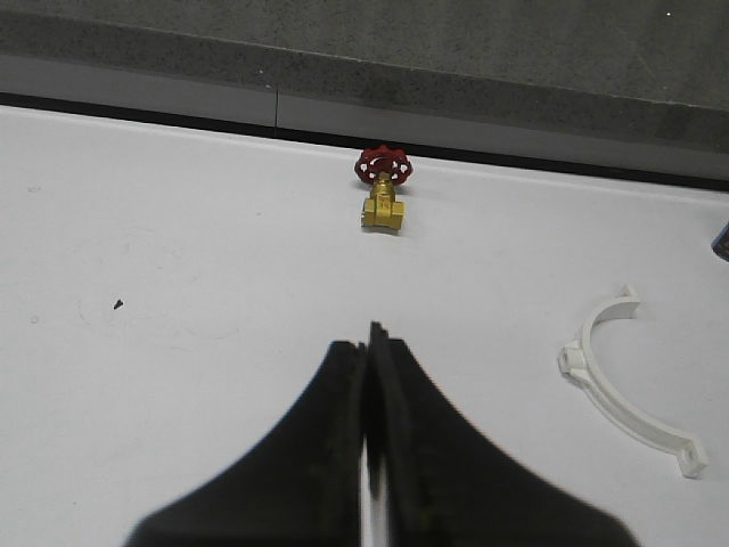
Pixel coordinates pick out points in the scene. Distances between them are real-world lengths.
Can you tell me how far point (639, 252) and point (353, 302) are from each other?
277 mm

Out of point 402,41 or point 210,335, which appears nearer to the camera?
point 210,335

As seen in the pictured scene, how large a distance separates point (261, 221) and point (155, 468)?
0.220 meters

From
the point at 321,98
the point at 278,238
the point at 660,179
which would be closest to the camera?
the point at 278,238

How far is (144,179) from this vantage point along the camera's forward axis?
496mm

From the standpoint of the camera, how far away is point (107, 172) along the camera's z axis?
1.629ft

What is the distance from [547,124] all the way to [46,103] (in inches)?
19.32

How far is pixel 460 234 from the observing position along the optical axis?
1.644ft

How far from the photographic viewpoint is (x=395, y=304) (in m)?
0.432

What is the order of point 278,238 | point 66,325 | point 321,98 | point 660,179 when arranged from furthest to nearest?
1. point 660,179
2. point 321,98
3. point 278,238
4. point 66,325

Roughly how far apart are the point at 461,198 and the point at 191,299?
0.885 feet

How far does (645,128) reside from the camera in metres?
0.542

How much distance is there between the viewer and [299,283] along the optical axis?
0.433m

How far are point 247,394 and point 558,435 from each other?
204 millimetres

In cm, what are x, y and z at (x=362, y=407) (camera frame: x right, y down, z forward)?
(-0.1, 2.9, 10.3)

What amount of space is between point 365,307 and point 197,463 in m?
0.161

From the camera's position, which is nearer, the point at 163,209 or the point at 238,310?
the point at 238,310

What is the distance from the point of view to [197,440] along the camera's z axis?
0.333 metres

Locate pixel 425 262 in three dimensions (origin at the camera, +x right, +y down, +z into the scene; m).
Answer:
(0.050, 0.012, 0.469)

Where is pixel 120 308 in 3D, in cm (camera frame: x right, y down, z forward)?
(-17.2, 4.2, 39.3)

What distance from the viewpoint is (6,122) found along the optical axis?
1.731ft

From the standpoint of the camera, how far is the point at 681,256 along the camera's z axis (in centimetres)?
51.9

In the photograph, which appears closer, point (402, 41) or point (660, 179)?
point (402, 41)
